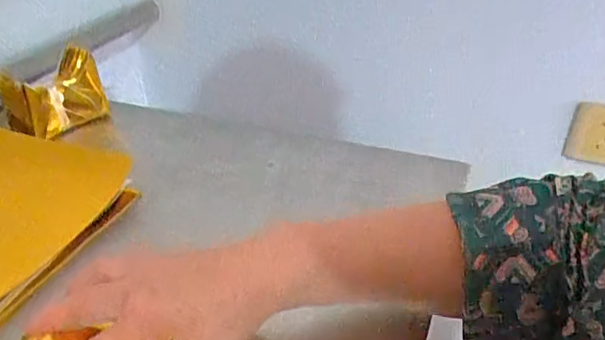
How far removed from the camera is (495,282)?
0.33 metres

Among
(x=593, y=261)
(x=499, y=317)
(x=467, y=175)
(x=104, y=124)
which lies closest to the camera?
(x=593, y=261)

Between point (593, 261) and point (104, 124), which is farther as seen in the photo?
point (104, 124)

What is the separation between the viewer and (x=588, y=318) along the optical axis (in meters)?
0.30

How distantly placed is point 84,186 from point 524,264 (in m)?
0.40

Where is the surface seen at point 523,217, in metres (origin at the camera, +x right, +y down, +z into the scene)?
(0.132, 0.028, 0.325)

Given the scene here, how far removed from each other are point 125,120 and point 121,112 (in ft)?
0.04

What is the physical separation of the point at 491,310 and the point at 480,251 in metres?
0.04

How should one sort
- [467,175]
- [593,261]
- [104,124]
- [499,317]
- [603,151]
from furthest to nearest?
1. [603,151]
2. [104,124]
3. [467,175]
4. [499,317]
5. [593,261]

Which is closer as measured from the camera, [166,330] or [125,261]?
[166,330]

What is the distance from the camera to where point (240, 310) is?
0.31 metres

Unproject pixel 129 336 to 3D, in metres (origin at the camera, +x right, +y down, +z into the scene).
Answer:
(-0.103, 0.099, 0.321)

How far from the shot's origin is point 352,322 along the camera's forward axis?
0.38 m

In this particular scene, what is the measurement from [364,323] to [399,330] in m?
0.03

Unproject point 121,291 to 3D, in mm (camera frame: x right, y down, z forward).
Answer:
(-114, 77, 341)

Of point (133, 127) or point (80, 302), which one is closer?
point (80, 302)

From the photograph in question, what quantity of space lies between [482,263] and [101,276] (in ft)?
0.80

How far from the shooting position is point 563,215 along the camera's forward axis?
323 mm

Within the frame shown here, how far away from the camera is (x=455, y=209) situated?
0.34 meters

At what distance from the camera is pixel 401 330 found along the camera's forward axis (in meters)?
0.39

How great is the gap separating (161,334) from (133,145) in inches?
13.58

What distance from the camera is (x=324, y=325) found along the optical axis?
38.5 cm

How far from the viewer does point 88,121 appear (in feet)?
2.01
